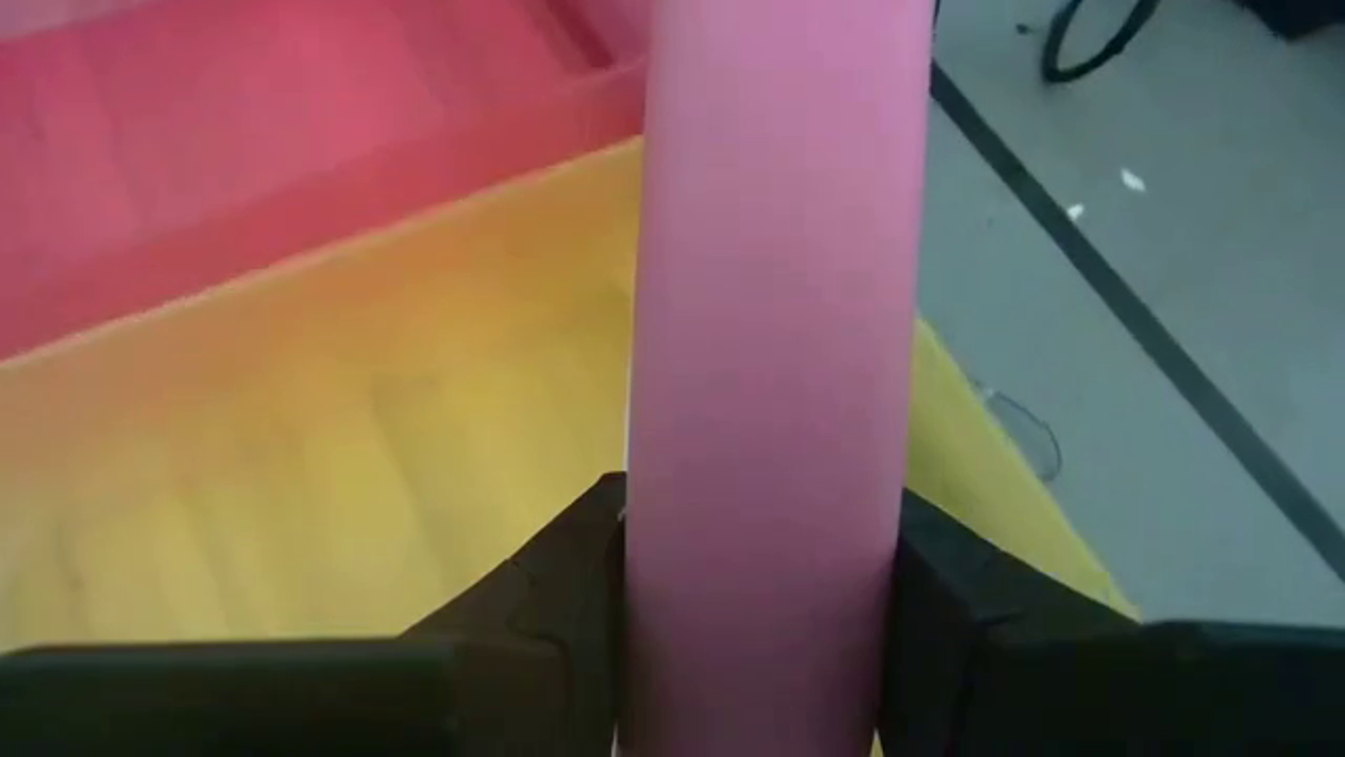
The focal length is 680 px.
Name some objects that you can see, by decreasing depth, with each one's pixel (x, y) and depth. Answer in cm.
- red plastic tray: [154, 152]; 24.7 cm
- yellow plastic tray: [343, 438]; 20.9 cm

